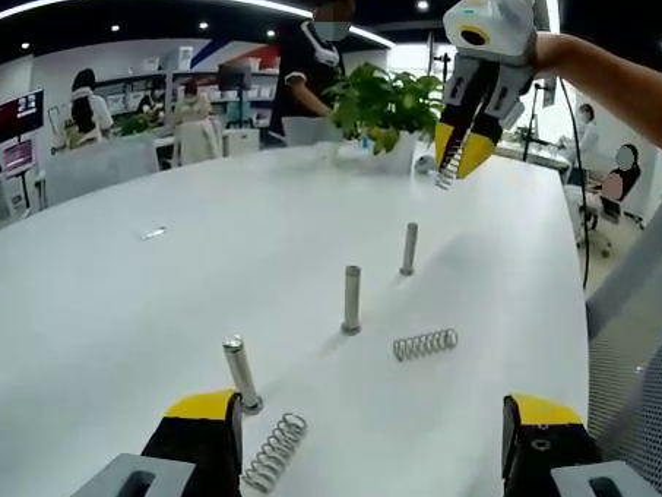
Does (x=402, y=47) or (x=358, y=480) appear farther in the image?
(x=402, y=47)

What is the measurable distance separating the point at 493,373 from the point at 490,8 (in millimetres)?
295

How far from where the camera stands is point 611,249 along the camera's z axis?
89.36 inches

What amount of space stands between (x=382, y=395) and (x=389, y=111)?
73.9 centimetres

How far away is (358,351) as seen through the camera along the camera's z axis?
229mm

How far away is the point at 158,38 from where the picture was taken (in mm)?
3357

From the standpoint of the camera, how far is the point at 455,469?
13.2cm

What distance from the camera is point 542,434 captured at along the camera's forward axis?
0.213ft

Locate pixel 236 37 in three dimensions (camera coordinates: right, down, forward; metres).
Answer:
(-1.690, -3.390, 4.003)

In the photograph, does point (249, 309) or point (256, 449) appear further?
point (249, 309)

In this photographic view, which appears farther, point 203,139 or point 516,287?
point 203,139

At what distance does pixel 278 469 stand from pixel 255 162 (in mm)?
974

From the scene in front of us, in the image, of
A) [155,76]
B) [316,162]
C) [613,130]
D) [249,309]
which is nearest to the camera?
[249,309]

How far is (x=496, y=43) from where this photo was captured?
188 millimetres

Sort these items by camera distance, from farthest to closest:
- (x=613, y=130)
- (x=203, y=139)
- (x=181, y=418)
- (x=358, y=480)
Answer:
(x=613, y=130) → (x=203, y=139) → (x=358, y=480) → (x=181, y=418)

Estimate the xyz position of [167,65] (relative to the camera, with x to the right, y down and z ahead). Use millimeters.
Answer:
(-2639, -2766, 3646)

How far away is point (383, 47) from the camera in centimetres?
478.1

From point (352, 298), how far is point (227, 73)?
4.148m

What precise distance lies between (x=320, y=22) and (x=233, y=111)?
2.969 meters

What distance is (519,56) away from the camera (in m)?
0.189

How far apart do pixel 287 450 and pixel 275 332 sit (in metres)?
0.112

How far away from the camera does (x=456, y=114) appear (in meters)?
0.259

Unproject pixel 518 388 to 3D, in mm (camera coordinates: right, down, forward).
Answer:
(135, 105, 181)
